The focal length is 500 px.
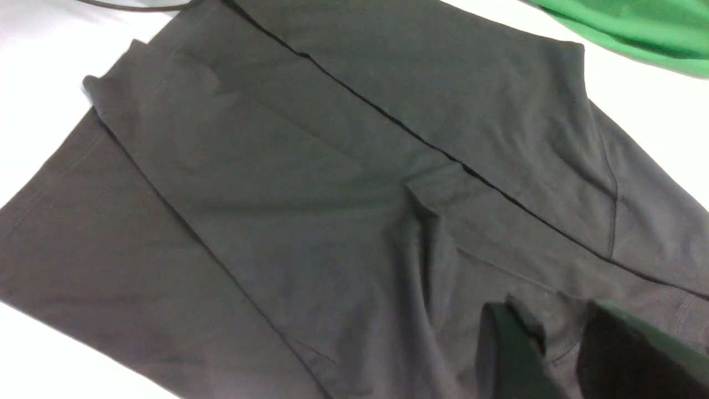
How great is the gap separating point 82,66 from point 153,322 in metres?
0.293

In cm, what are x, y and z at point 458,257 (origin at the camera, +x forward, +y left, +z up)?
(45.5, -8.5, -4.5)

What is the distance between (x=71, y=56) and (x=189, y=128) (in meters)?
0.162

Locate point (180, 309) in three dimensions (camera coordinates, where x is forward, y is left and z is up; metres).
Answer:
(0.425, 0.156, -0.085)

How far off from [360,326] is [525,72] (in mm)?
336

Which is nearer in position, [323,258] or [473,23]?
[323,258]

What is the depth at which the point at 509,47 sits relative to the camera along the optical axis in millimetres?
570

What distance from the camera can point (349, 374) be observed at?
1.336 feet

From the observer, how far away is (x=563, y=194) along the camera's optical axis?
0.489m

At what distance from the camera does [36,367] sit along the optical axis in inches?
15.67

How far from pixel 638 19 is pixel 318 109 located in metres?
0.383

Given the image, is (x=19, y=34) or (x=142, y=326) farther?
(x=19, y=34)

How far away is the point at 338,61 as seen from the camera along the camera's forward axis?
21.48 inches

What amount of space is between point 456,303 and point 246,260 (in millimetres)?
189

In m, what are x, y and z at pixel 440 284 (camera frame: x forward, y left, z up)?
(0.442, -0.066, -0.067)

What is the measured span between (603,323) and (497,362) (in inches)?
1.19

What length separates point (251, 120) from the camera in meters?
0.509

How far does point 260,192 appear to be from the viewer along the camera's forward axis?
1.563ft

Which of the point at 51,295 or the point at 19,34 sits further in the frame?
the point at 19,34

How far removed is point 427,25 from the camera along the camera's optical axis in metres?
0.579

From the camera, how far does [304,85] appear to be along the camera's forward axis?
1.748 feet
